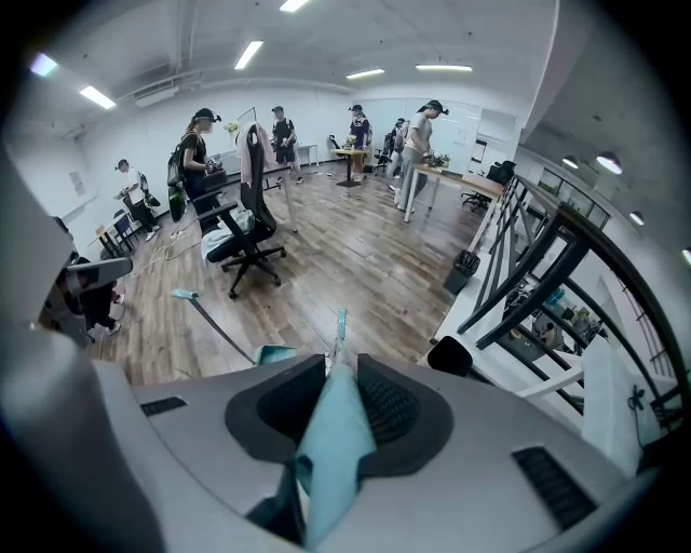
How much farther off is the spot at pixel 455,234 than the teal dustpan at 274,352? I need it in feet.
3.4
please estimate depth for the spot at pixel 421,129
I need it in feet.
4.9
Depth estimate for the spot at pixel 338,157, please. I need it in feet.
17.9
